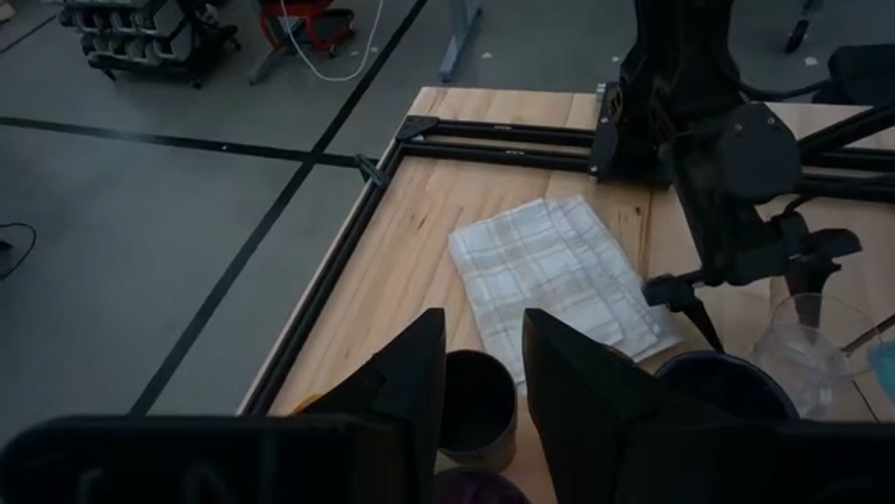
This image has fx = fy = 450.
Question: Relative to the gripper's current aim, how far over and up or down is the black cup at pixel (709, 375), in cm? Round it. Format: JSON Positive means right and down.
Answer: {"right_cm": 20, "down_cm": 16}

Question: What is the forward (approach-axis) distance from the jaw tips to the black cup at pixel (709, 375), in cm? Round it. Format: JSON
Answer: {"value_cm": 21}

